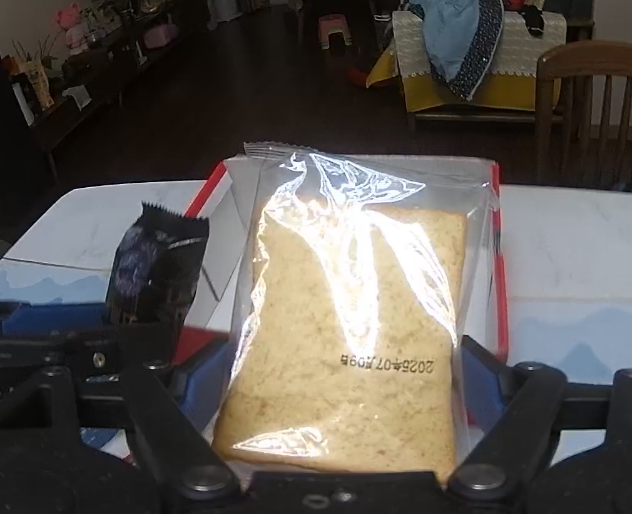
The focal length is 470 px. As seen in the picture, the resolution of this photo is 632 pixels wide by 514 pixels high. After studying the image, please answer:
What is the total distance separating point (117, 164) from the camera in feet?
7.81

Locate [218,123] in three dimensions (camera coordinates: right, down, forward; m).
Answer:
(-0.550, -0.740, 2.495)

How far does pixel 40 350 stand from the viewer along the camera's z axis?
0.12m

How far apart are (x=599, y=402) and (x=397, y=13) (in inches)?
74.43

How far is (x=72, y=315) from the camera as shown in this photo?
20.3 centimetres

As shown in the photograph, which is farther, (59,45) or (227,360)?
(59,45)

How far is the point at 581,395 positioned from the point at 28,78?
2967 mm

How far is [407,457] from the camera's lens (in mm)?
124

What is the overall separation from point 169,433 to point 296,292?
3.29 inches

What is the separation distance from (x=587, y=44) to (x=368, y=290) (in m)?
0.97

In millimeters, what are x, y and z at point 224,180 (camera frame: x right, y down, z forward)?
(-96, -79, 480)

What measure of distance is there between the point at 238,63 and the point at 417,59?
1911mm

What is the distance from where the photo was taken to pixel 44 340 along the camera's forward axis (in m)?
0.13

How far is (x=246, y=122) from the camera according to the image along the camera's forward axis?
243.8 centimetres

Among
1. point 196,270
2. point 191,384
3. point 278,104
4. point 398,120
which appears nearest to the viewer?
point 191,384

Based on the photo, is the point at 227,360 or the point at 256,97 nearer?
the point at 227,360

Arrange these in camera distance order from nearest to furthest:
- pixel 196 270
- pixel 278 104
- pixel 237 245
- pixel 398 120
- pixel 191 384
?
1. pixel 191 384
2. pixel 196 270
3. pixel 237 245
4. pixel 398 120
5. pixel 278 104

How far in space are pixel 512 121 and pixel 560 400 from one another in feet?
6.53

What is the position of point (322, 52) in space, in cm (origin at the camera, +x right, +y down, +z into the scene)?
(3.2, -142.7, 305.9)

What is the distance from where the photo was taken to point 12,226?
2.15 metres

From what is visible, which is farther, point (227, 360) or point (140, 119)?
point (140, 119)

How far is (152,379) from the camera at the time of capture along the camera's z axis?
89mm

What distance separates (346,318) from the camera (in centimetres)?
14.4
